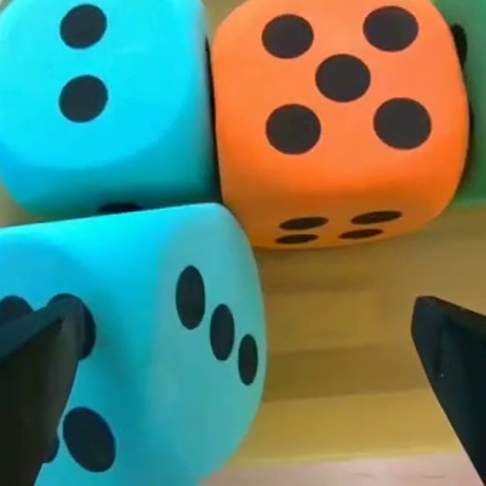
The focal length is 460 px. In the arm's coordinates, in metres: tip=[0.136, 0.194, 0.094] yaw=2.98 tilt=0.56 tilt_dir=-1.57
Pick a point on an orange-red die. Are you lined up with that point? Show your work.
Orange-red die: at (340, 107)
Going straight down, the gripper lands at: (255, 320)
Gap right in the image ≈ 0.028 m
Gap up in the image ≈ 0.062 m
Image right, in the arm's axes = (cos(yaw), sin(yaw)) = (cos(2.98), sin(2.98)) = (-0.987, 0.161)
Image up, in the arm's axes = (-sin(yaw), cos(yaw)) = (-0.161, -0.987)
Move = gap right * image right + gap up * image up = 0.028 * (-0.987, 0.161) + 0.062 * (-0.161, -0.987) = (-0.038, -0.057) m
New position = tip + move = (0.136, 0.194) + (-0.038, -0.057) = (0.098, 0.137) m
Length of the move = sqrt((-0.038)^2 + (-0.057)^2) = 0.069 m
Lined up (within 0.02 m)? 0.069 >= 0.02, so no
